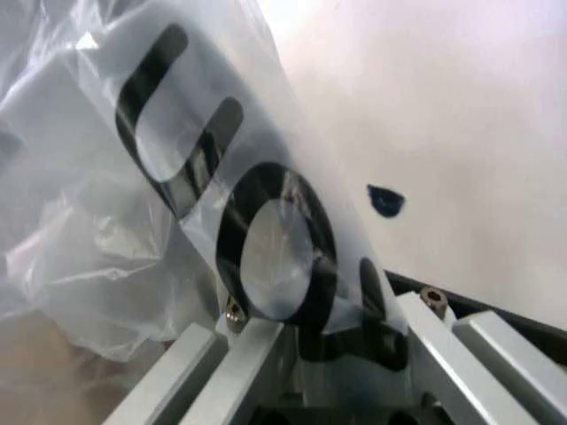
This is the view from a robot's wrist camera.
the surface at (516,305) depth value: 432 millimetres
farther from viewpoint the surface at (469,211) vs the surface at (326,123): The surface at (326,123)
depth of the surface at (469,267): 458 millimetres
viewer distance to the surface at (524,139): 345 millimetres
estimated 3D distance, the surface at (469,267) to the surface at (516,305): 72 millimetres
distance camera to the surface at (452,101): 380 millimetres
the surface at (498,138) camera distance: 362 millimetres
